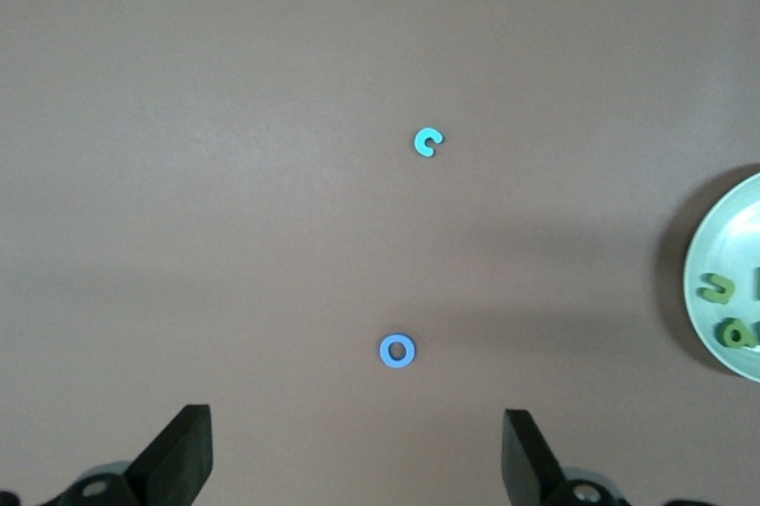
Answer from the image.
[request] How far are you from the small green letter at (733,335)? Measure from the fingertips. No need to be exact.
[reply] ~17 inches
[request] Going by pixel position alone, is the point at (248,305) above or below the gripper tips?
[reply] above
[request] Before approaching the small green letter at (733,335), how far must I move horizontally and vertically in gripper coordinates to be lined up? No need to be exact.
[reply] right by 13 inches, down by 2 inches
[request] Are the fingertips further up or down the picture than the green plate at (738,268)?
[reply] down
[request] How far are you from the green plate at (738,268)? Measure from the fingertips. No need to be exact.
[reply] ~17 inches
